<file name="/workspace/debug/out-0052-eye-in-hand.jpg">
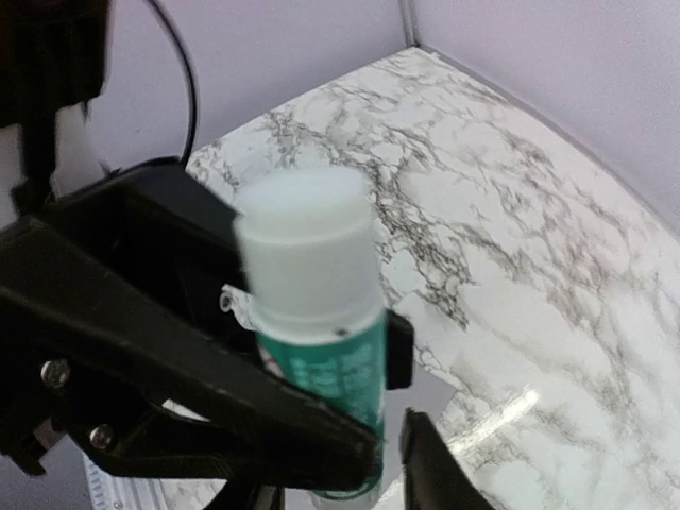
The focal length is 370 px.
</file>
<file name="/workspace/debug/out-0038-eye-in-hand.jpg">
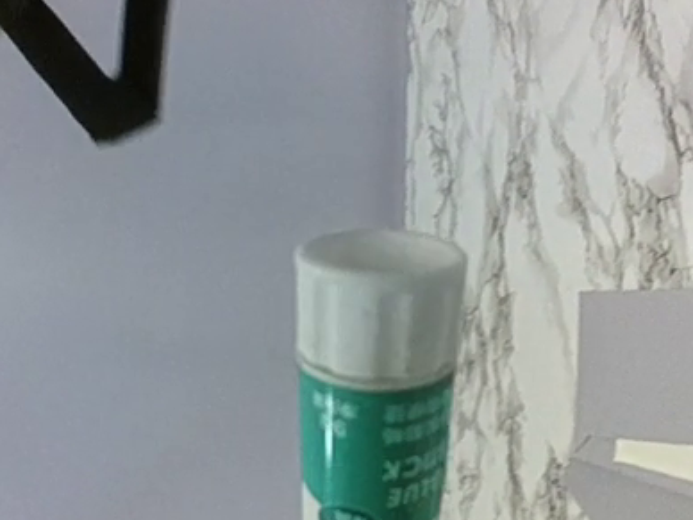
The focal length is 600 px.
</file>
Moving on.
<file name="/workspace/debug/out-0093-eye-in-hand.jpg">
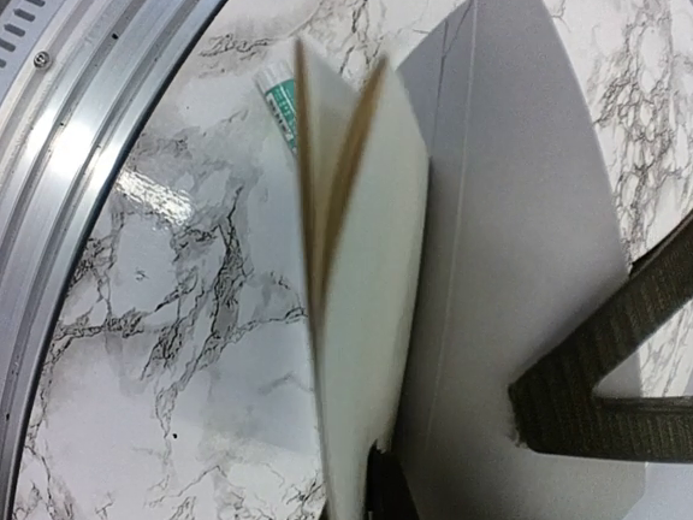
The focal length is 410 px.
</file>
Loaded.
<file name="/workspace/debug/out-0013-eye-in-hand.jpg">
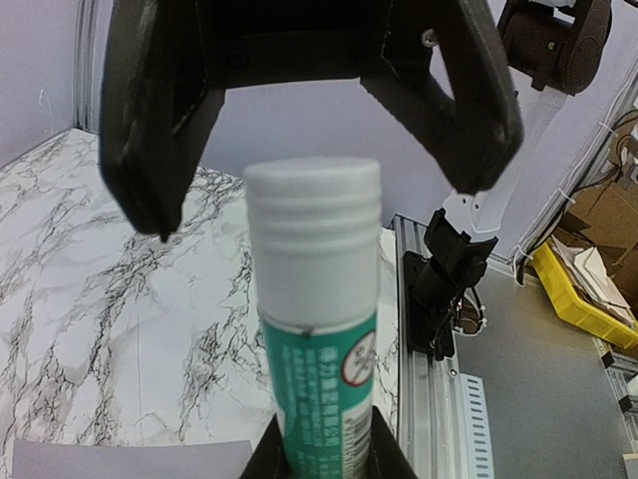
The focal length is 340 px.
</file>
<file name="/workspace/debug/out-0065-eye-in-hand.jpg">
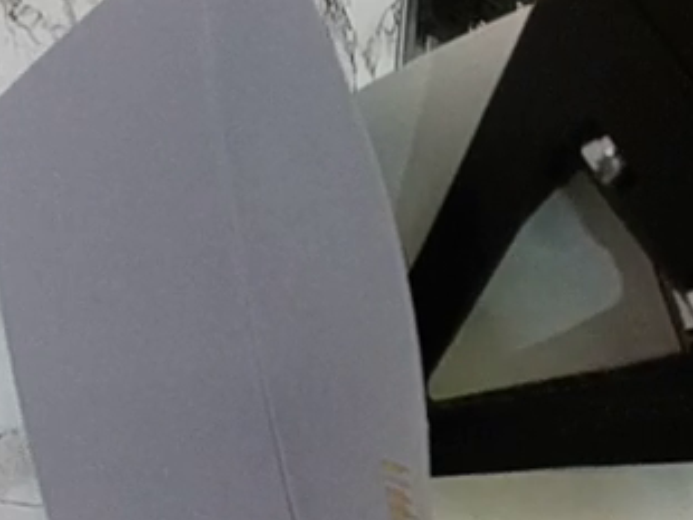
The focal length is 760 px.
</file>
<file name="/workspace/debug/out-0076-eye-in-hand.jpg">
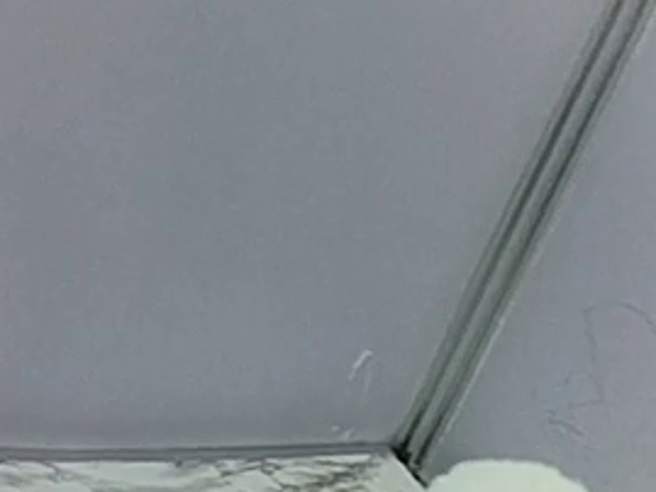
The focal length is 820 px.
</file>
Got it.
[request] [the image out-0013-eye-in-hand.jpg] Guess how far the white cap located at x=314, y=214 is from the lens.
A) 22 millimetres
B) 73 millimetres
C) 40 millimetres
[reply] C)
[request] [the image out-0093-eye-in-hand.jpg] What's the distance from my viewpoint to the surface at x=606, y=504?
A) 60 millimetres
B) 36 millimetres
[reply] A)
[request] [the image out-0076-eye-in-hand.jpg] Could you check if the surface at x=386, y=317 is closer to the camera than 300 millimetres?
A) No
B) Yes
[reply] A)
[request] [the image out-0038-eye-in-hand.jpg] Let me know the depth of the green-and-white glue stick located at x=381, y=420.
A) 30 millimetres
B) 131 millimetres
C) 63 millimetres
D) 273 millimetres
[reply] C)
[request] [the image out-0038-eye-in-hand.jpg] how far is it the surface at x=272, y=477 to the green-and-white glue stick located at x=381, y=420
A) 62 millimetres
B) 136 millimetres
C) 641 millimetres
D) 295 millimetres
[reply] C)
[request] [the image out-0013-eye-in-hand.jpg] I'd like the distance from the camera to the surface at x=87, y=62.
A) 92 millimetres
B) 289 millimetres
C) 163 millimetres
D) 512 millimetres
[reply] D)
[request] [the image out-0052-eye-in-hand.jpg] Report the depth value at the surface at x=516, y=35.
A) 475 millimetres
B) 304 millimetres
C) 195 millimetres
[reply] A)
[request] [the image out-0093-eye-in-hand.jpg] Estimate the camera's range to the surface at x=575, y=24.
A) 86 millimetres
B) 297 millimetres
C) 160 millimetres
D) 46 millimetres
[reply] B)
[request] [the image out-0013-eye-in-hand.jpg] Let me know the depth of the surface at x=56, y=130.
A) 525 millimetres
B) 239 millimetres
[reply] A)
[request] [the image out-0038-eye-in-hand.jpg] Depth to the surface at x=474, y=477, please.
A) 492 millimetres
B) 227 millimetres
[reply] A)
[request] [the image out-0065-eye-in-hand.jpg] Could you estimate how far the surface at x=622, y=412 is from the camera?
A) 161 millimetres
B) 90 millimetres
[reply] B)
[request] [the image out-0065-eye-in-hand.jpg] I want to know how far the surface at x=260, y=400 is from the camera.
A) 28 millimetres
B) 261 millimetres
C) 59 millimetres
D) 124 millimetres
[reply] D)
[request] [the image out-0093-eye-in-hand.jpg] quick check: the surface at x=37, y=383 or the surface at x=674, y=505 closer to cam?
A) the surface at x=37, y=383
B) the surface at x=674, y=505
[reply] A)
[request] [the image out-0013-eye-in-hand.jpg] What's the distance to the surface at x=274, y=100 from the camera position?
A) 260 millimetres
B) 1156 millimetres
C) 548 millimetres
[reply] C)
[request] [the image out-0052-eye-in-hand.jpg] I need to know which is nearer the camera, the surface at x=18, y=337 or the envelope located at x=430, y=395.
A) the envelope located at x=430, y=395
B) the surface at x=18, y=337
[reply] B)
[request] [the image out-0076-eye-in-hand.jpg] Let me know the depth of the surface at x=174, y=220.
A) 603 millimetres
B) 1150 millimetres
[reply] A)
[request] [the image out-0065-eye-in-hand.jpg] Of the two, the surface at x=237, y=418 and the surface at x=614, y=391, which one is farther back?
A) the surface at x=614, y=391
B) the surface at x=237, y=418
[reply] B)
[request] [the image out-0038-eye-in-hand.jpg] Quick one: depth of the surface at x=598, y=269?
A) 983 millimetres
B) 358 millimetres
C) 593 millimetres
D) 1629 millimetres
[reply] B)
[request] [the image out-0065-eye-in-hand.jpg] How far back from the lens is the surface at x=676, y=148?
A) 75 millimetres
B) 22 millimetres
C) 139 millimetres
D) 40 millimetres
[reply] A)
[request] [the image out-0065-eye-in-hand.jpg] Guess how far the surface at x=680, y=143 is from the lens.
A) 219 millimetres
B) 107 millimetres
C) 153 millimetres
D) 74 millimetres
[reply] D)
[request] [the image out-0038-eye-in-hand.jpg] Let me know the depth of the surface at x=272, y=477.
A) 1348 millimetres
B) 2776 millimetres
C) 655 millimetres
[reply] C)
